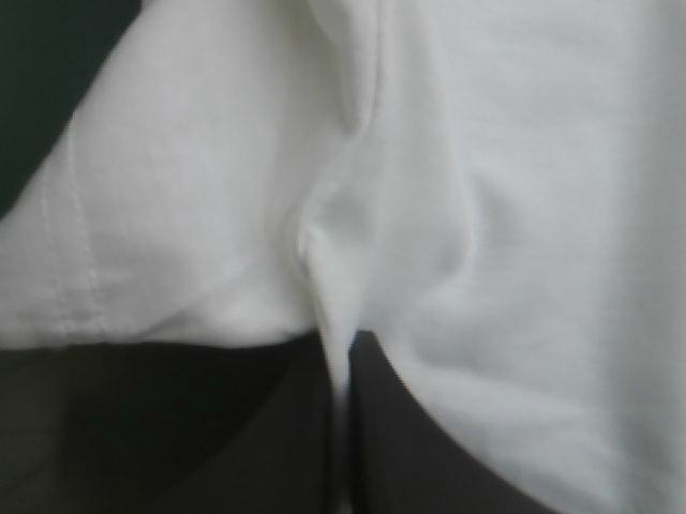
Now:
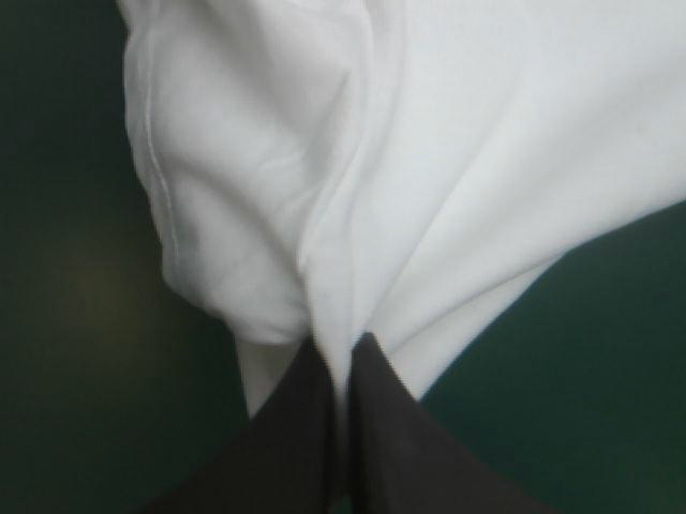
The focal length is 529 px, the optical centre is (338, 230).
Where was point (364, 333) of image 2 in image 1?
moved
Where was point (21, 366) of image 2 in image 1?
out of view
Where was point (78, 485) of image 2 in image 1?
out of view
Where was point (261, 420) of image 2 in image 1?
on the gripper
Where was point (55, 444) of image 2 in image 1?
out of view
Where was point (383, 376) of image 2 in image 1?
on the gripper
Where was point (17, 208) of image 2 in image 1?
out of view
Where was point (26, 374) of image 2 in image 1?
out of view
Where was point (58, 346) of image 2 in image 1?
out of view
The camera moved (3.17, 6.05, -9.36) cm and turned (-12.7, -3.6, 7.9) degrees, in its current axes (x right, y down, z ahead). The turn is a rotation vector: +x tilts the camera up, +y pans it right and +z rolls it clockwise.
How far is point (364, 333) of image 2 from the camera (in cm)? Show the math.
Same point in image 1: it moved, so can't triangulate
Depth by eye ~ 11.4 cm
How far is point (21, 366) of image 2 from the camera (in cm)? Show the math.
Same point in image 1: out of view, so can't triangulate
Depth by eye ~ 22.7 cm
